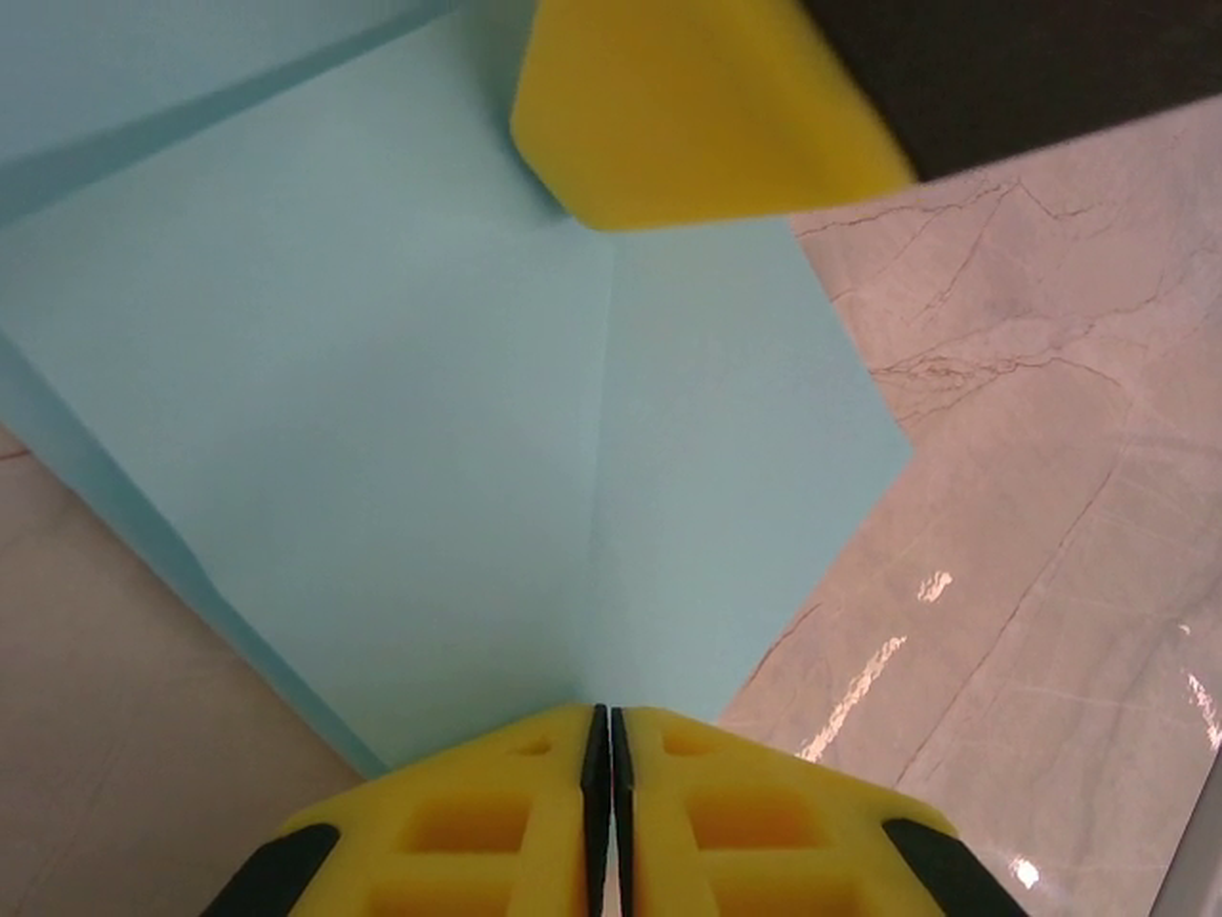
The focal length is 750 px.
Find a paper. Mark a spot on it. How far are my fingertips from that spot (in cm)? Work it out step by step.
Where the fingertips would meet: at (606, 744), depth ≈ 9.3 cm
Paper: at (489, 459), depth ≈ 8.9 cm
Ahead = object depth − fingertip depth = 8.9 − 9.3 = -0.4 cm
Right of the fingertips ≈ -1.4 cm
Down from the fingertips ≈ -3.5 cm
Straight-line distance = √(ahead² + right² + down²) = √((-0.4)² + (-1.4)² + (-3.5)²) = 3.8 cm
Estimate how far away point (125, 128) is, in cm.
6.9
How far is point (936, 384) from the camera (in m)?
0.135
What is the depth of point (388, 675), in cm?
8.2
